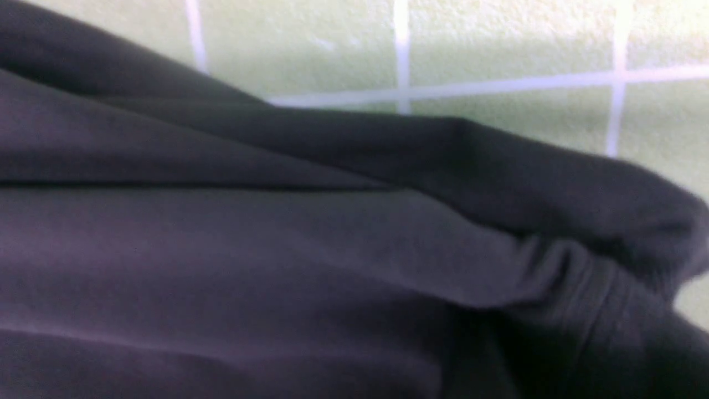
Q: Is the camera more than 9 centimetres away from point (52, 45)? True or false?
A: true
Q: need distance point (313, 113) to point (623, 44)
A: Measured point to point, point (313, 113) and point (623, 44) are 6.8 centimetres apart.
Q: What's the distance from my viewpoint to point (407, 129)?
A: Point (407, 129) has a depth from the camera of 11.5 centimetres.
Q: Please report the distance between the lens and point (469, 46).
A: Point (469, 46) is at a depth of 10.9 centimetres.
